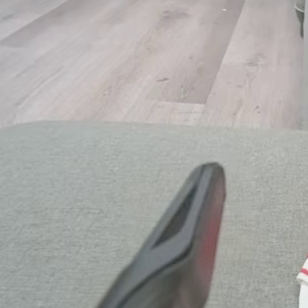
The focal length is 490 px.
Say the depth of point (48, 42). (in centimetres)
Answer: Roughly 179.6 centimetres from the viewpoint.
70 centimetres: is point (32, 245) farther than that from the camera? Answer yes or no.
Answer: no
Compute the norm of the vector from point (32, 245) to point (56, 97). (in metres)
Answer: That's roughly 1.102 metres.
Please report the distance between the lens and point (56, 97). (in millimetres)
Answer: Depth: 1426 millimetres.
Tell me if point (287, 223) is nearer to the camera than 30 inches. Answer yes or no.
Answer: yes
